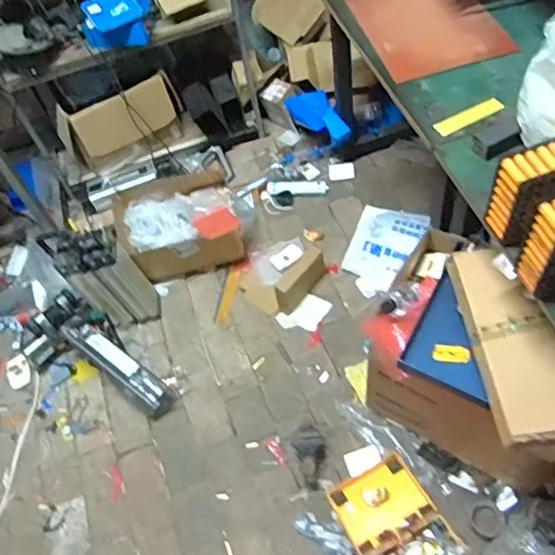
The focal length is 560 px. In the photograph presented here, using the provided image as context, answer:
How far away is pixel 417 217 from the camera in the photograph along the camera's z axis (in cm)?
187.8

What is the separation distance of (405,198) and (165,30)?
3.295ft

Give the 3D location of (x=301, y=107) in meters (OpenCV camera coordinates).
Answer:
(0.090, -0.626, 2.056)

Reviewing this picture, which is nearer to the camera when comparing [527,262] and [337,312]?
[527,262]

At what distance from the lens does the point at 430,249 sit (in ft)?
4.262

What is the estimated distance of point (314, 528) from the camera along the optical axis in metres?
1.430

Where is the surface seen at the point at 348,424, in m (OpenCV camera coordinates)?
(0.199, 0.412, 1.567)

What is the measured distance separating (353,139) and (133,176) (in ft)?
2.730

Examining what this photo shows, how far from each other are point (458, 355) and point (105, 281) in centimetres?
102.6

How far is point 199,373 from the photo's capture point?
5.653ft

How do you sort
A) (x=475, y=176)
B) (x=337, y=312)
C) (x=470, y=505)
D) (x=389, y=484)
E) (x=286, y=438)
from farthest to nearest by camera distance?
1. (x=337, y=312)
2. (x=286, y=438)
3. (x=470, y=505)
4. (x=389, y=484)
5. (x=475, y=176)

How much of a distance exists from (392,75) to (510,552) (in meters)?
1.128

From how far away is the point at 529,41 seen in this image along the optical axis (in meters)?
1.257

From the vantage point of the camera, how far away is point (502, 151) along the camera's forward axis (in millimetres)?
1156

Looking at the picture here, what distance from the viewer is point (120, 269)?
5.395ft

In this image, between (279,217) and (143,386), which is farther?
(279,217)

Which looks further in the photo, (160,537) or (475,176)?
(160,537)

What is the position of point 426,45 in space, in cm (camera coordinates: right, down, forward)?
(34.9, -54.1, 130.6)

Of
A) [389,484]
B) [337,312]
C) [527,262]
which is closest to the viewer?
[527,262]

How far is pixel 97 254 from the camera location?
5.094ft

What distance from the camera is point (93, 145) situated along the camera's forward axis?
194.1 centimetres

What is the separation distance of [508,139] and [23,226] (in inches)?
66.66

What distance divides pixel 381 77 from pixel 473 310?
600 mm
